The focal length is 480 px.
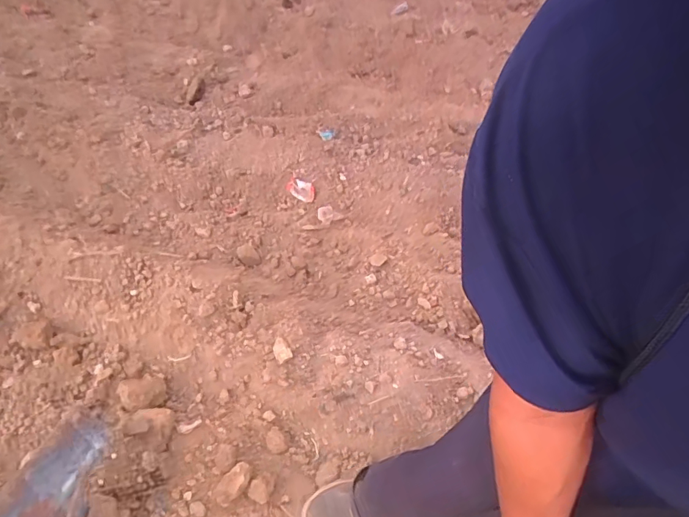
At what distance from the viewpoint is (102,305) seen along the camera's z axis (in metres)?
1.52

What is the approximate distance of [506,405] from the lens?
15.82 inches

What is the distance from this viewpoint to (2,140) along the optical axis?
7.660 feet

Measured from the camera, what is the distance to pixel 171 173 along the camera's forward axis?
204.0cm

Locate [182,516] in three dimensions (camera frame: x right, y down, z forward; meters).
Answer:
(-0.412, 0.657, 1.215)

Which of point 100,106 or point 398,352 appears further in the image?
point 100,106

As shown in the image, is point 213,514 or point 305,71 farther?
point 305,71

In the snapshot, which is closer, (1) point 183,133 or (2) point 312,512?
(2) point 312,512

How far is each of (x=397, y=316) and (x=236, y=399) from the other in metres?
0.58

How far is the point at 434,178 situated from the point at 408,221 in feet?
0.89

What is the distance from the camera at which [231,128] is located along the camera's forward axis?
89.36 inches

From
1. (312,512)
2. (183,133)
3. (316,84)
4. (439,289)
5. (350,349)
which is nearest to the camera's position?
(312,512)

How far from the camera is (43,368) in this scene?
1.41 metres

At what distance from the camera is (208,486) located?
1253 millimetres

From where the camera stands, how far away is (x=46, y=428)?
1360 millimetres

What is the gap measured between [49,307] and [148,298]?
0.35 m

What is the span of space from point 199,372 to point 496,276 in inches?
49.48

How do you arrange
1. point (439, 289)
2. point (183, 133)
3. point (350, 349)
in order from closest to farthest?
point (350, 349) < point (439, 289) < point (183, 133)

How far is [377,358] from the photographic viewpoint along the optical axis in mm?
1376

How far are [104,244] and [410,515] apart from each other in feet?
4.94

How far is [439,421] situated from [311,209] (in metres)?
0.98

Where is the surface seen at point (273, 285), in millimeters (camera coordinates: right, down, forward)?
(-242, 93, 1635)

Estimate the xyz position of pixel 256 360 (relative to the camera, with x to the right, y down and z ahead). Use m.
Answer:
(-0.256, 0.297, 1.393)
